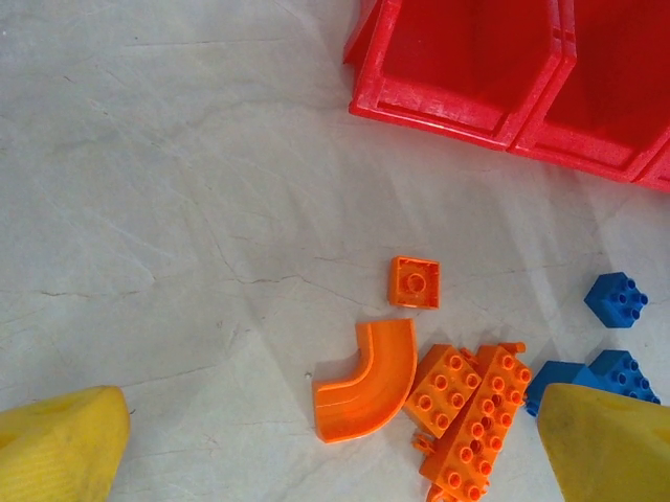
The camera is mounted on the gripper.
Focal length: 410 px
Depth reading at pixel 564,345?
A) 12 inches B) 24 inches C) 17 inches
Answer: A
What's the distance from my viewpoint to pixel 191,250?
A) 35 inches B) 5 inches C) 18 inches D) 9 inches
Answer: D
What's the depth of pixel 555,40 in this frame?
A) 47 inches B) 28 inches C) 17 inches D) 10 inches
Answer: D
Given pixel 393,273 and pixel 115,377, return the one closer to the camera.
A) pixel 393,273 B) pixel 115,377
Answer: B
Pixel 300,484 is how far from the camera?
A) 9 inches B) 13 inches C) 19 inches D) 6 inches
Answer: A
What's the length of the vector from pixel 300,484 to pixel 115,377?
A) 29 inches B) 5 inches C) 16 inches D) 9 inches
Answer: B
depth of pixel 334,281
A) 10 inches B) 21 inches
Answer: A
